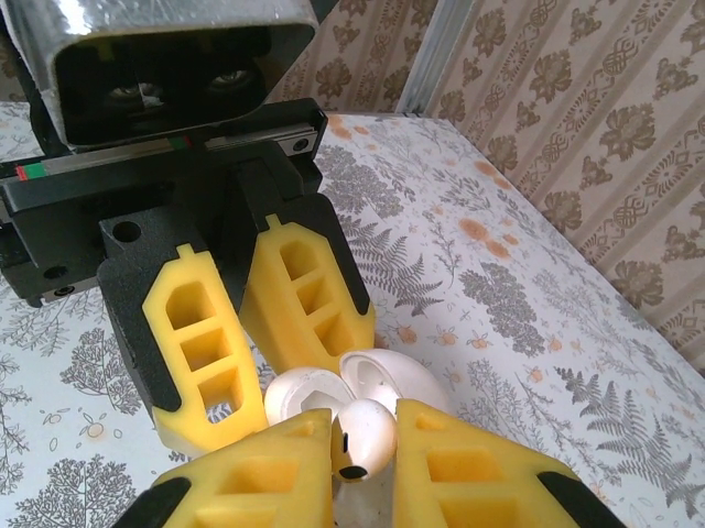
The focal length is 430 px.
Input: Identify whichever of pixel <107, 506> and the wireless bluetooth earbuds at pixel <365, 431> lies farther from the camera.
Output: Pixel <107, 506> is the more distant one.
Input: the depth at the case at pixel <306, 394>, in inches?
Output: Roughly 4.1 in.
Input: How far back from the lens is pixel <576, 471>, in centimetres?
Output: Roughly 36.2 cm.
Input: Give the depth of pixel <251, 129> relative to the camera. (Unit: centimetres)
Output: Estimated at 13.5 cm.
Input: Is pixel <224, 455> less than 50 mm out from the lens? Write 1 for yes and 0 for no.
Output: 0
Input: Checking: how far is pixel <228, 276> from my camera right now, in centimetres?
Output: That's 15.0 cm.
